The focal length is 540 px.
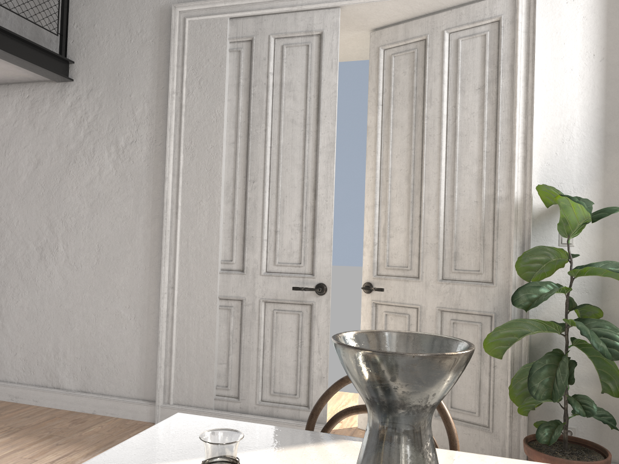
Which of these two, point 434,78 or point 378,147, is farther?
point 378,147

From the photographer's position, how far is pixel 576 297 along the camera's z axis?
2.99 meters

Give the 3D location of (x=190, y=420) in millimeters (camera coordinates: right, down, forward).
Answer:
(-310, 480, 1401)

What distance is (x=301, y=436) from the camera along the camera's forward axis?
131 cm

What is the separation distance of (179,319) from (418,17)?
8.60ft

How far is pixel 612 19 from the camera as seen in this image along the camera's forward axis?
9.80 feet

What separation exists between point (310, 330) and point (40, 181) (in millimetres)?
2393

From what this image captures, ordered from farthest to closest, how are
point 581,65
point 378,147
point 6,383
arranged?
1. point 6,383
2. point 378,147
3. point 581,65

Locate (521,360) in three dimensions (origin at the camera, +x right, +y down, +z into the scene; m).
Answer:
(1.21, 0.71, 3.05)

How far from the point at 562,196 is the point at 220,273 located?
2.17m

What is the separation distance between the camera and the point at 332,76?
11.4 feet

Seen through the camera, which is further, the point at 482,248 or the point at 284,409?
the point at 284,409

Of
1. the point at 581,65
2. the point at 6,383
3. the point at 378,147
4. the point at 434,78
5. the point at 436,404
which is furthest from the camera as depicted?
the point at 6,383

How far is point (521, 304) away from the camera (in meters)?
2.58

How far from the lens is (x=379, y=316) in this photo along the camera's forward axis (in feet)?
12.1

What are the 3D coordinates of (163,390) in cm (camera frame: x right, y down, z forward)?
(-101, 107, 372)

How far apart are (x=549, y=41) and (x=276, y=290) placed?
2.22 meters

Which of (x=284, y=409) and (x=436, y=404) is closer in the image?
(x=436, y=404)

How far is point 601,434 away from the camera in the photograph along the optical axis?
9.62ft

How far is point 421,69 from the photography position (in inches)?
140

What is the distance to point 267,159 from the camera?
3.59m

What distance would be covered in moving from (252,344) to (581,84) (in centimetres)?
254

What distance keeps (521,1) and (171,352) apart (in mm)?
3140
